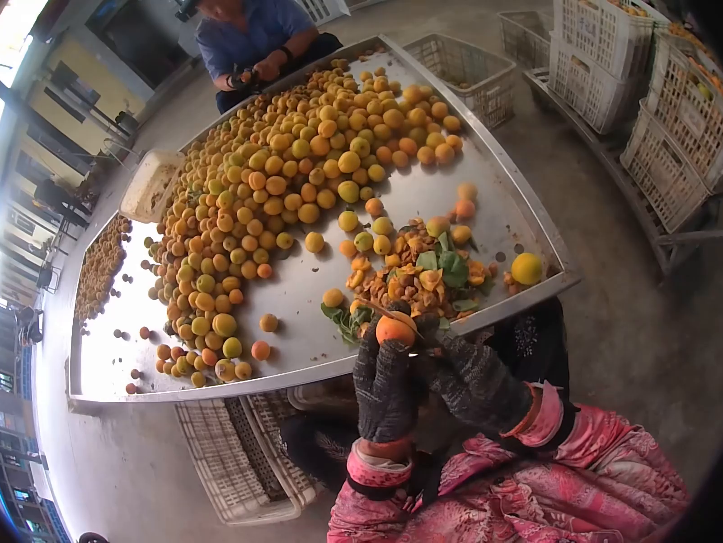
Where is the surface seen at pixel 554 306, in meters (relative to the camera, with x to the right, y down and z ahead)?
(0.316, 0.060, 0.371)

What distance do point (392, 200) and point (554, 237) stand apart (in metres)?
0.348

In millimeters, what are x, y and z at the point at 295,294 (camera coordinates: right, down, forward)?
(-133, 47, 551)

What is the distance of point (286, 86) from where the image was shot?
2.728 feet

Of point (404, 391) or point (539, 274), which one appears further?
point (539, 274)

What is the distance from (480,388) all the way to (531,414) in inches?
2.93

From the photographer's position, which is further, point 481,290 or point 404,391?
point 481,290

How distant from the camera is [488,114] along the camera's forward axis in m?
0.855

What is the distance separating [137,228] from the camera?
949 mm

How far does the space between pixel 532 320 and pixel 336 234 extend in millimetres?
429

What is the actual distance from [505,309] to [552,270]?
0.135 metres

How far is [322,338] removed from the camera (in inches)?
19.71

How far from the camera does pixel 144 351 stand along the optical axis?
655mm

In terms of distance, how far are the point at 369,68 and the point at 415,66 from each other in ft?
0.653

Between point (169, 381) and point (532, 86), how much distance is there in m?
1.657

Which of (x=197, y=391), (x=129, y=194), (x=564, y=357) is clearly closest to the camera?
(x=564, y=357)

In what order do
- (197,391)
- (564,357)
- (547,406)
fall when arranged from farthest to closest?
(197,391)
(564,357)
(547,406)

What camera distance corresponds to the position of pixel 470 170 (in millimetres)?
520

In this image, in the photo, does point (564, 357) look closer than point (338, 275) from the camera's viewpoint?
Yes

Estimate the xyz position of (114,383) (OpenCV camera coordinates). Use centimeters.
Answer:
(-88.4, 43.0, 64.4)

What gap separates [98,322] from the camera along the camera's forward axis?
82.5cm

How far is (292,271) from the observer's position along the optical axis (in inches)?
23.05

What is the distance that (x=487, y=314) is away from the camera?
376 millimetres
